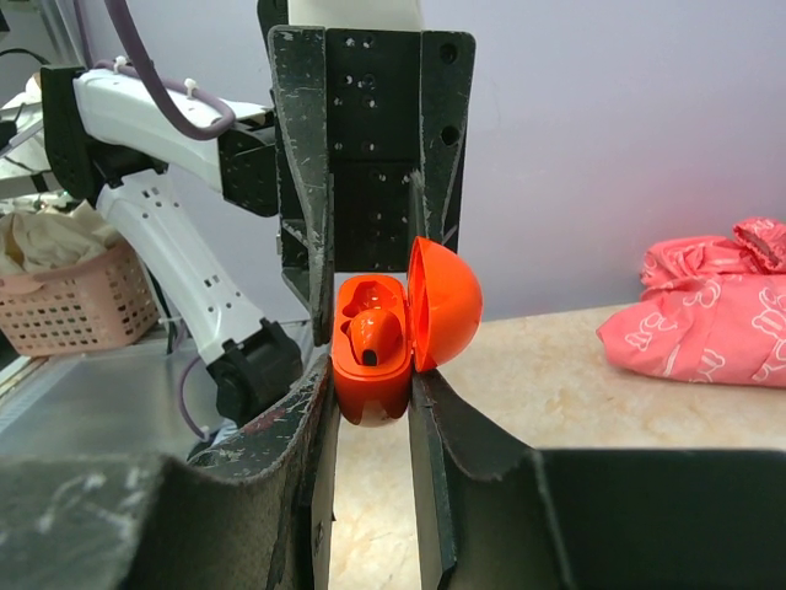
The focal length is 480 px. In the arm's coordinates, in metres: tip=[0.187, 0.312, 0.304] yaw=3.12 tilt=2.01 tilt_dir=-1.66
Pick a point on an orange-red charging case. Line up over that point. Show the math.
Orange-red charging case: at (388, 325)
Going straight down, the gripper lands at: (380, 364)
Error right in the image ~ 0.005 m
Error up in the image ~ -0.022 m (measured parallel to the ground, though from here the point appears above the landing spot)
Image right, in the arm's axes = (cos(yaw), sin(yaw)) = (cos(3.12), sin(3.12)) = (-1.000, 0.022)
Image up, in the arm's axes = (-sin(yaw), cos(yaw)) = (-0.022, -1.000)
Move = error right * image right + error up * image up = 0.005 * (-1.000, 0.022) + (-0.022) * (-0.022, -1.000) = (-0.005, 0.022) m
Goal = tip + move = (0.187, 0.312) + (-0.005, 0.022) = (0.182, 0.334) m
Length of the move = sqrt((-0.005)**2 + 0.022**2) = 0.023 m
Already lined up (within 0.02 m)? 0.023 >= 0.02, so no
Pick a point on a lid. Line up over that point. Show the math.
Lid: at (446, 298)
Going straight down, the gripper lands at: (380, 364)
Error right in the image ~ 0.020 m
Error up in the image ~ -0.021 m (measured parallel to the ground, though from here the point appears above the landing spot)
Image right, in the arm's axes = (cos(yaw), sin(yaw)) = (cos(3.12), sin(3.12)) = (-1.000, 0.022)
Image up, in the arm's axes = (-sin(yaw), cos(yaw)) = (-0.022, -1.000)
Move = error right * image right + error up * image up = 0.020 * (-1.000, 0.022) + (-0.021) * (-0.022, -1.000) = (-0.020, 0.021) m
Goal = tip + move = (0.187, 0.312) + (-0.020, 0.021) = (0.167, 0.333) m
Length of the move = sqrt((-0.020)**2 + 0.021**2) = 0.029 m
Already lined up (within 0.02 m)? 0.029 >= 0.02, so no
